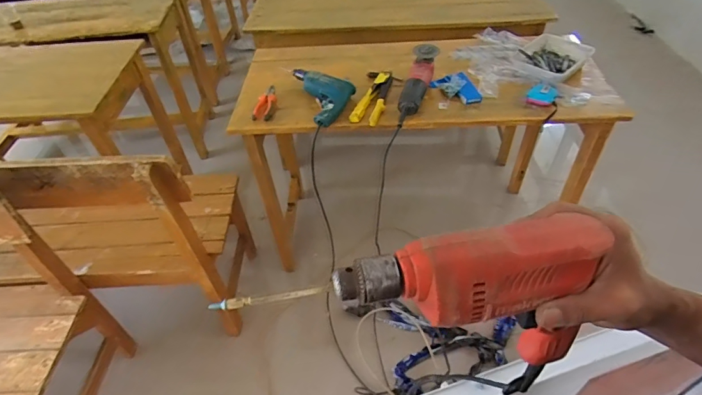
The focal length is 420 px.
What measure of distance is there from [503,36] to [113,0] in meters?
1.618

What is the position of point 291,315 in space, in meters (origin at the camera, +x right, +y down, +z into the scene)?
(-0.220, 0.439, 1.550)

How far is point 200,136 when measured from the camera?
6.995ft

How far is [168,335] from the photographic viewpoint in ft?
4.787

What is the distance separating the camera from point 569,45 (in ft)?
4.319

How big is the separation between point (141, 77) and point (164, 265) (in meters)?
0.798

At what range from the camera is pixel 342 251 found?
6.508 ft

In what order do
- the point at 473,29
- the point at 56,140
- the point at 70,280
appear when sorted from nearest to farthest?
the point at 70,280, the point at 473,29, the point at 56,140

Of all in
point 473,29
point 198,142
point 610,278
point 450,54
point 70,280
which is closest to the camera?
point 610,278

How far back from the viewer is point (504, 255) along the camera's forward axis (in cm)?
29.6

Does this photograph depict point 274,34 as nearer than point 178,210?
No

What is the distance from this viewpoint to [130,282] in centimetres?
122.9

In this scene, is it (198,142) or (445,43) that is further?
(198,142)

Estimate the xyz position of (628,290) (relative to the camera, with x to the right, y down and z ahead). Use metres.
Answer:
(0.212, 0.071, 0.318)

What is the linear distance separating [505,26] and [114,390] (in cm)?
182.3

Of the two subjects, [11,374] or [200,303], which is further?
[200,303]

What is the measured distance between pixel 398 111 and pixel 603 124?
57.0 centimetres

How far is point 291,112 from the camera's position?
1.195 metres

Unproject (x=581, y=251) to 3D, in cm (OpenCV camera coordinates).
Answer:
(16.8, 3.9, 30.4)

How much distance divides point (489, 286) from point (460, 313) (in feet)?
0.092

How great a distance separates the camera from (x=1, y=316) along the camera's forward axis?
1124 millimetres

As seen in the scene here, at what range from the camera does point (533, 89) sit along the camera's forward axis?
1.204m

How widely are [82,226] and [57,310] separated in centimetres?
27.4
